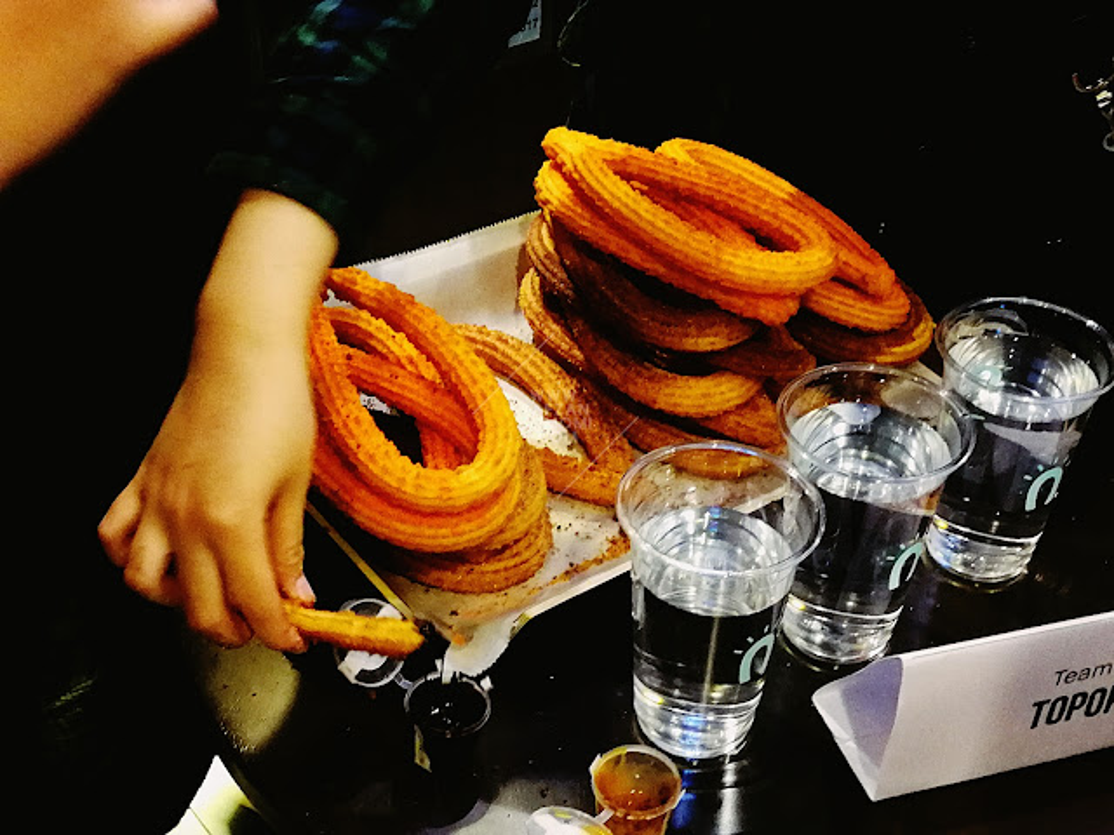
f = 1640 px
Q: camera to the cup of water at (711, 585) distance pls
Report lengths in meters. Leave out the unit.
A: 0.581
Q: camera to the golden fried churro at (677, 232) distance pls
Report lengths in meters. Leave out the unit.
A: 0.686
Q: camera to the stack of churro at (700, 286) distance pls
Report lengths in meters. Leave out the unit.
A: 0.689
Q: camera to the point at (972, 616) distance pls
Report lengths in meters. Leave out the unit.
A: 0.658
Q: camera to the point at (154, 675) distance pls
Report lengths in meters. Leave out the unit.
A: 0.725
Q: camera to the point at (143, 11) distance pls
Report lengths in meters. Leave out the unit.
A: 0.586
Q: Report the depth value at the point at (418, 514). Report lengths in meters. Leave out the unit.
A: 0.629
